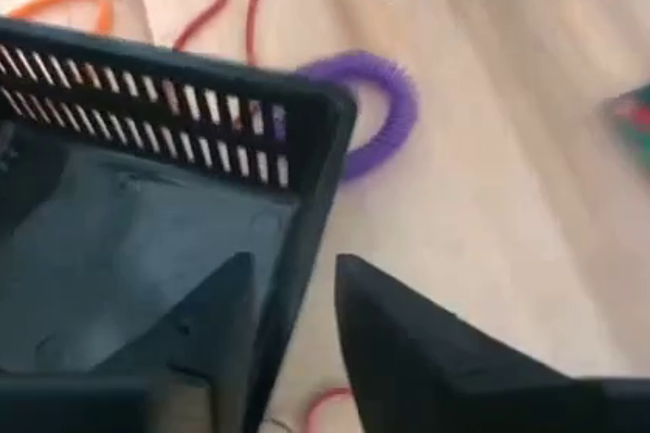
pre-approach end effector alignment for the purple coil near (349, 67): 2.5 cm right, then 3.2 cm up
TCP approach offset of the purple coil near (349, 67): 9.5 cm
